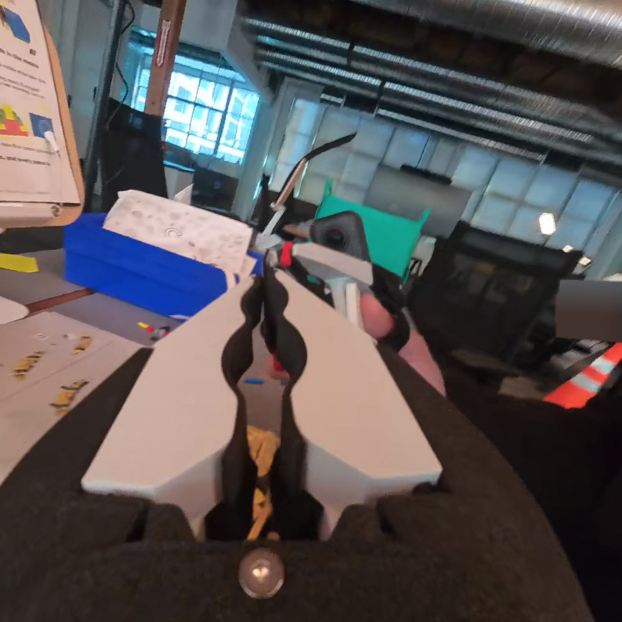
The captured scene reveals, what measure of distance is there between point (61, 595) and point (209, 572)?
18 millimetres

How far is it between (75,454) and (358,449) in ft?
0.171

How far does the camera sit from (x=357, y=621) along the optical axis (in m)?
0.046

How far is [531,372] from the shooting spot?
3750mm

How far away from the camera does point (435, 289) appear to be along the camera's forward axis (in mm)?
1468

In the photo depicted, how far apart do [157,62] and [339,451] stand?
4.937 m

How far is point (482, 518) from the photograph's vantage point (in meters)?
0.063

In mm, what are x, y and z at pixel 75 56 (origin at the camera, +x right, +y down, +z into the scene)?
(-2780, -2984, 4118)

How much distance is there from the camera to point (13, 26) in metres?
0.349

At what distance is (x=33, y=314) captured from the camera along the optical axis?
42.5 centimetres

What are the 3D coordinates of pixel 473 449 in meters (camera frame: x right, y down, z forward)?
(0.029, 0.026, 0.074)

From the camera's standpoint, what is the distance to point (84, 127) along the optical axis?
4.468 metres

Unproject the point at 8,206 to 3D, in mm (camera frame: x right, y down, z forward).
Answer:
(-282, -97, 319)

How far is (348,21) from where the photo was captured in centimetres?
492.1

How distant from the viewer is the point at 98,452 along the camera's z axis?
0.214ft

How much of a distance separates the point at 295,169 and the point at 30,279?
3.691ft
